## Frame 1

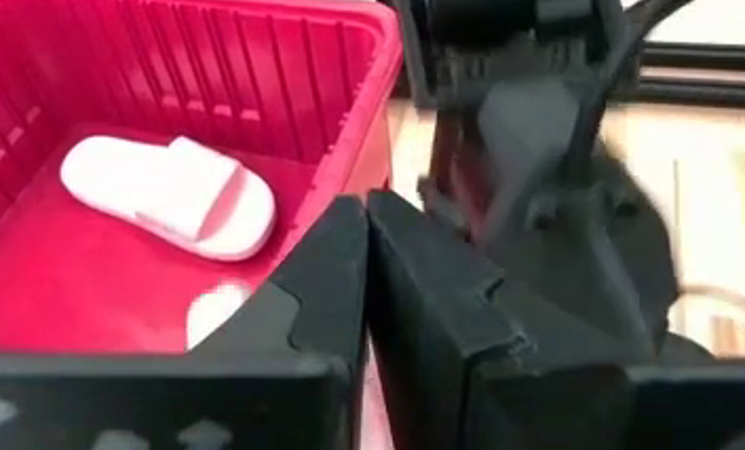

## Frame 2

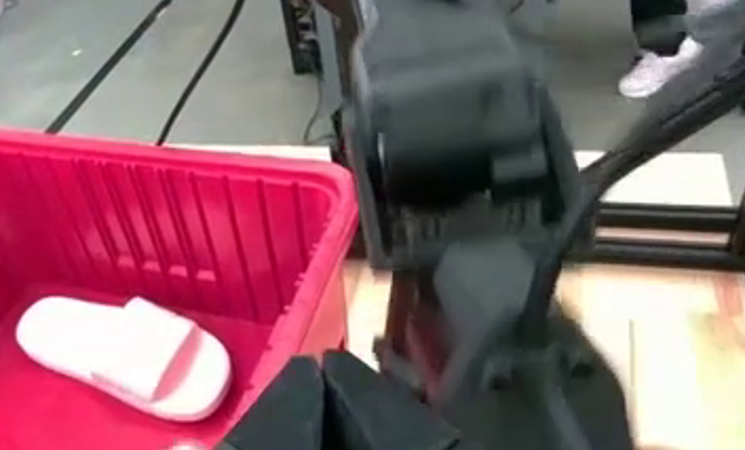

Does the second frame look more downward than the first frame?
No.
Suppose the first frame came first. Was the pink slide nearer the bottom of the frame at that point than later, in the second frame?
No.
